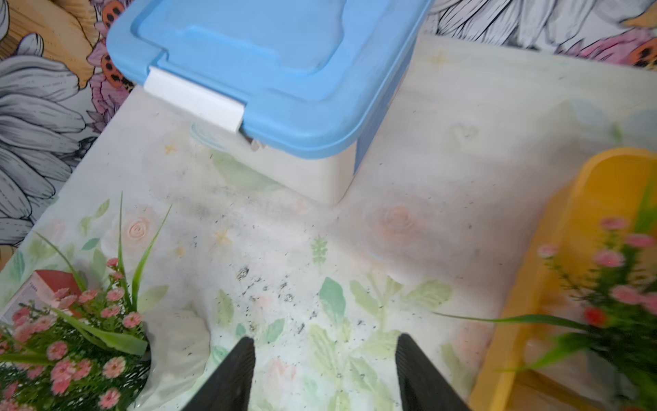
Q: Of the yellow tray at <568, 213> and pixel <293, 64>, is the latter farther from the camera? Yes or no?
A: no
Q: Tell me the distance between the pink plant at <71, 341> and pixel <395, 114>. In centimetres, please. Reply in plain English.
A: Measured point to point, the pink plant at <71, 341> and pixel <395, 114> are 42.1 cm apart.
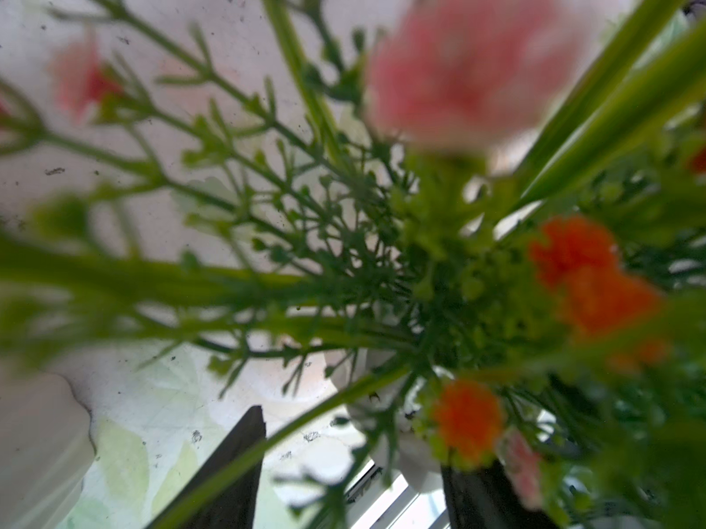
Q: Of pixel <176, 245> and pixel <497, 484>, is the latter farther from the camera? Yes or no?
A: no
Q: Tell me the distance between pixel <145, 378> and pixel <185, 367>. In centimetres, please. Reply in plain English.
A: Measured point to point, pixel <145, 378> and pixel <185, 367> are 2.0 cm apart.
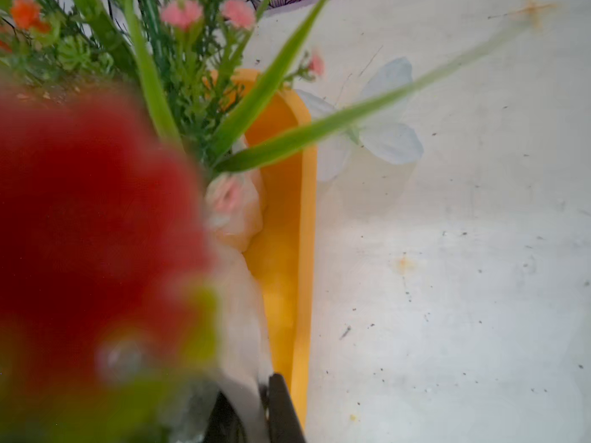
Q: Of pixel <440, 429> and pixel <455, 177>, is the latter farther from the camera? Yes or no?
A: yes
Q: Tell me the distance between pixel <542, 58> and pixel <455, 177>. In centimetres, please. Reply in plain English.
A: Measured point to point, pixel <542, 58> and pixel <455, 177> are 10.5 cm apart.
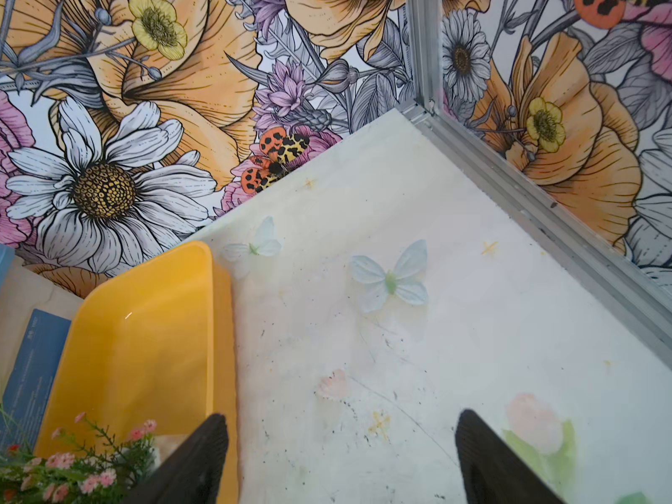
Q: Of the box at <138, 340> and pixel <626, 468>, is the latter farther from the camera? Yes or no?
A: no
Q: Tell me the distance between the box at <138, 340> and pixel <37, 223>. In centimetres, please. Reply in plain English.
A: Measured point to point, the box at <138, 340> and pixel <37, 223> are 25.0 cm apart.
